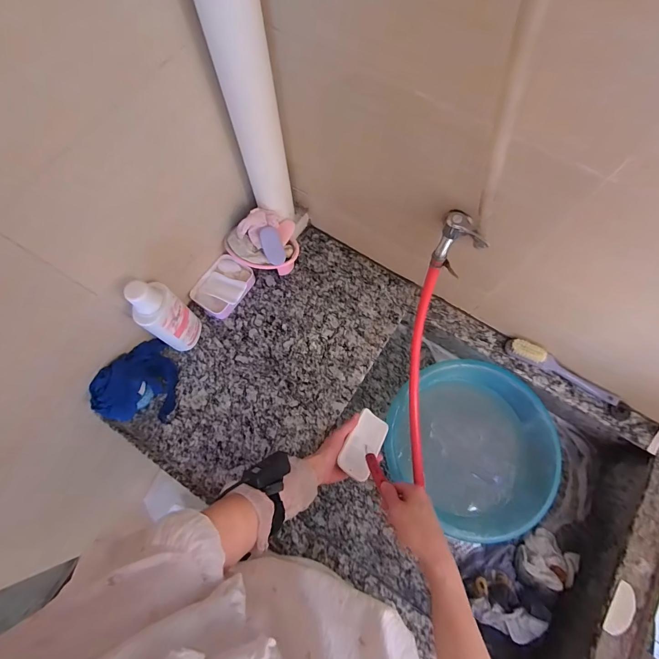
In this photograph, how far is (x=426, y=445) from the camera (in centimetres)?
77.5

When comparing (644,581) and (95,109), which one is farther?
(644,581)

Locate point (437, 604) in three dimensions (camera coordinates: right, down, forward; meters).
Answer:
(0.125, 0.319, 0.401)

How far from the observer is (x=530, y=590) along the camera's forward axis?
2.264 feet

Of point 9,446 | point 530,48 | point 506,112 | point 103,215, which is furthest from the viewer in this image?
point 9,446

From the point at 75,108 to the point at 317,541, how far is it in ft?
2.327

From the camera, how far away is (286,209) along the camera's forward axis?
731mm

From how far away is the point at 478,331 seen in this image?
2.449 ft

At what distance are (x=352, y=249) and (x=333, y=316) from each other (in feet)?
0.576

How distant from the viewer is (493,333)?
2.454 feet

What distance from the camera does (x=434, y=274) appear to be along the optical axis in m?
0.580

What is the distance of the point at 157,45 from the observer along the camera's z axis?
0.417m

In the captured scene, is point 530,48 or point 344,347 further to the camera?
point 344,347

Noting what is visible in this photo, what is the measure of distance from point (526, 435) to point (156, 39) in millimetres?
942

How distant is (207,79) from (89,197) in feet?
0.770

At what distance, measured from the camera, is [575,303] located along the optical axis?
2.084 ft

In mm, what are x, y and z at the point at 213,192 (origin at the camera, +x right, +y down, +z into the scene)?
(-209, -248, 623)

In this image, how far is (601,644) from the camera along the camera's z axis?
22.50 inches

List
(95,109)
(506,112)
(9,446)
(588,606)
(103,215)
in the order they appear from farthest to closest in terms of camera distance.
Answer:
(588,606) > (9,446) > (103,215) > (95,109) > (506,112)

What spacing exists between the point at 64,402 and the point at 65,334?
17.5 centimetres

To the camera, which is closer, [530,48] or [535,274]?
[530,48]

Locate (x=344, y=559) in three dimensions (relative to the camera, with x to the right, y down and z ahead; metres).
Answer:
(0.026, 0.403, 0.605)

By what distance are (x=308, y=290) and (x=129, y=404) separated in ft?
1.359
